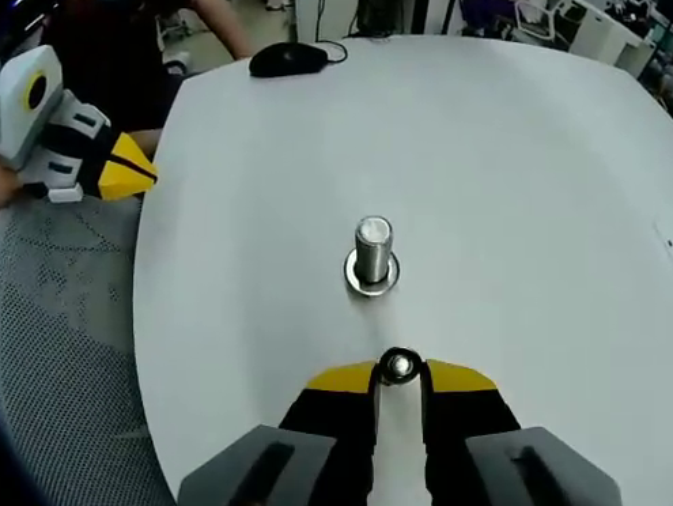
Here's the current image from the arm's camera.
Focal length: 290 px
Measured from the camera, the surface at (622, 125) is 0.26m away.
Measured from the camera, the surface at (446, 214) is 0.21m away.
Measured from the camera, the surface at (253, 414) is 0.16m away.
